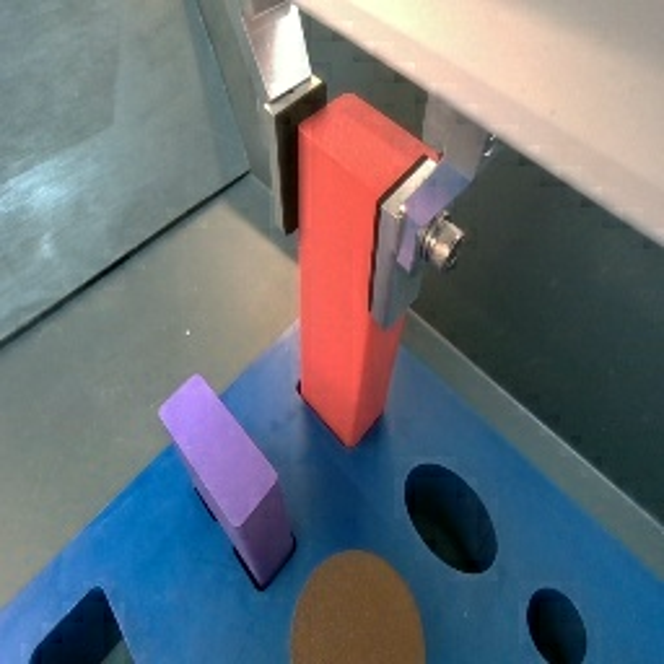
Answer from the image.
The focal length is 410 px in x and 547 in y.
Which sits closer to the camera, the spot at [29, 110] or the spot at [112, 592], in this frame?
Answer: the spot at [112, 592]
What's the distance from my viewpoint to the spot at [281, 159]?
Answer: 13.0 cm
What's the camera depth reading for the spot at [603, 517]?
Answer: 23.3 cm
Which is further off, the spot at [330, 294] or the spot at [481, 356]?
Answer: the spot at [481, 356]
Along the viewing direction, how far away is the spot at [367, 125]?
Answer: 12.7 cm
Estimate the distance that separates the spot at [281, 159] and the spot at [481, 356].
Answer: 20.6 cm
